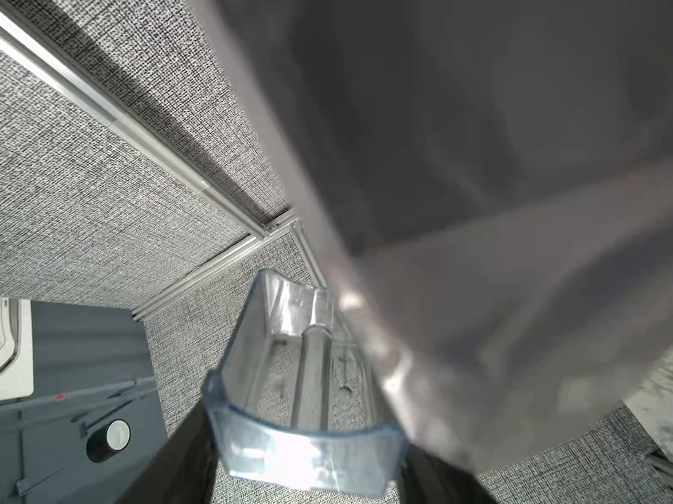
pixel (546, 468) camera depth - 61 cm
pixel (219, 208) camera depth - 58 cm
pixel (192, 101) camera depth - 41 cm
